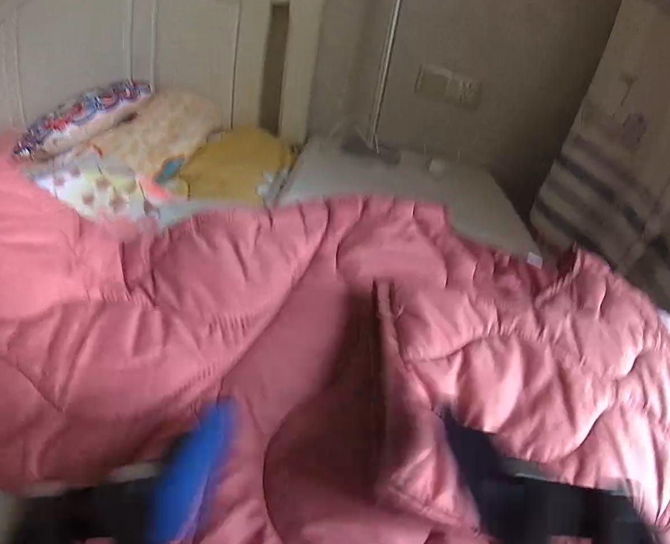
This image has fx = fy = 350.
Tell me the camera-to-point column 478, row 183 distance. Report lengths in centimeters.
82.0 cm

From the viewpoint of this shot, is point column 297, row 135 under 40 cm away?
Nope

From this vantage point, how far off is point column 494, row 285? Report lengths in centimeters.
23.9 cm

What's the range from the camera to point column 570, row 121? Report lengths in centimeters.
77.0 cm

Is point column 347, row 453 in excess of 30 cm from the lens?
Nope

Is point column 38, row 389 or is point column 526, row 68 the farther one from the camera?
Point column 526, row 68

